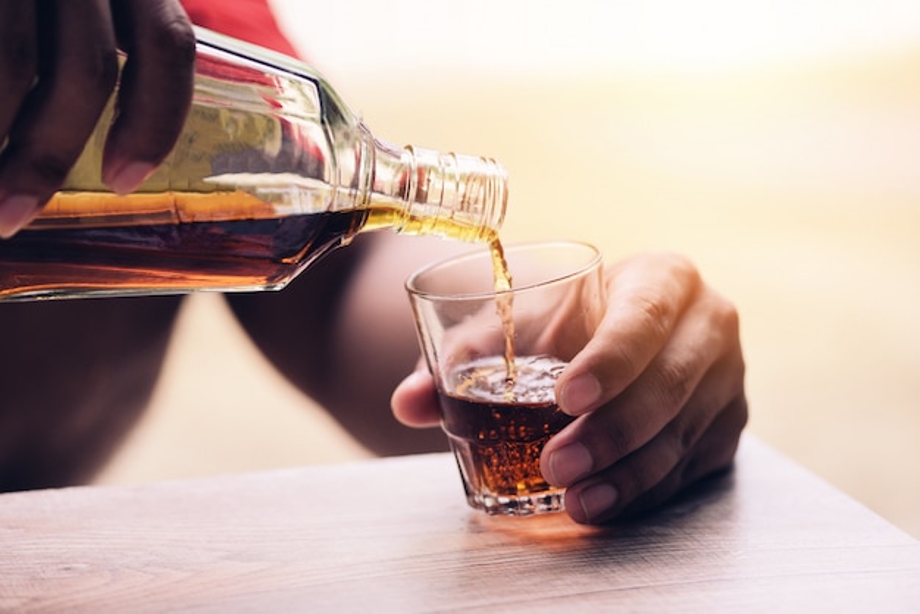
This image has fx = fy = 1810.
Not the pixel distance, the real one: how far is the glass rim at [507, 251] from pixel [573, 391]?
approx. 8.4 cm
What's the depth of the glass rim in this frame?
approx. 66.7 cm
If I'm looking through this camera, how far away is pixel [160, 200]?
approx. 56.7 cm
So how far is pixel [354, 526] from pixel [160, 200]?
approx. 13.9 cm
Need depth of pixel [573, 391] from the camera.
approx. 60.1 cm
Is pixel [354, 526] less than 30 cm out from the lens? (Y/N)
N
